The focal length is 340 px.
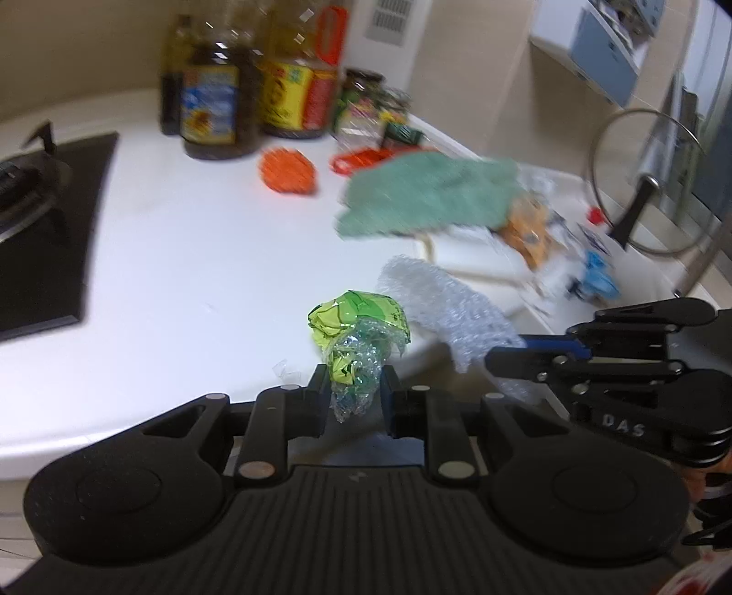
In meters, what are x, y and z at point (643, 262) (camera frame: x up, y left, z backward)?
(0.060, -0.629, -0.551)

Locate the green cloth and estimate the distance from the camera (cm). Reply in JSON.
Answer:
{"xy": [430, 195], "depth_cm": 34.7}

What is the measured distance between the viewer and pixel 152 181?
0.32 metres

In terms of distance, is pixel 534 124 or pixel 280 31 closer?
pixel 280 31

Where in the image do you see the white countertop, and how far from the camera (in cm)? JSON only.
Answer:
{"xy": [197, 256], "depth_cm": 25.8}

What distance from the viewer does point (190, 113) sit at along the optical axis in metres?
0.33

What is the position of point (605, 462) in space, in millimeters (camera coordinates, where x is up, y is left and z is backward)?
(-36, -53, -51)

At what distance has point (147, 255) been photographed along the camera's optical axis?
0.808 ft

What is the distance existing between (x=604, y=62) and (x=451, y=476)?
1.860ft

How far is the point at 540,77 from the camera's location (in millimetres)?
386

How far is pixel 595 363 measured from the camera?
0.13 m

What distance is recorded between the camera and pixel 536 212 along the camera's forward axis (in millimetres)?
347

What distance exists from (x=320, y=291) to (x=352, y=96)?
1.186 feet

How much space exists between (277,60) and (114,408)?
1.525ft

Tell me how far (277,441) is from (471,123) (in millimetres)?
517

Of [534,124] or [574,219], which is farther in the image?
[574,219]

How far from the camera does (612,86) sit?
0.36m

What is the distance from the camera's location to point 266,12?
29.5 centimetres

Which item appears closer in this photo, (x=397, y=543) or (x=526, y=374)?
(x=397, y=543)

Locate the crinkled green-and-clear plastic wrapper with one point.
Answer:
(355,339)
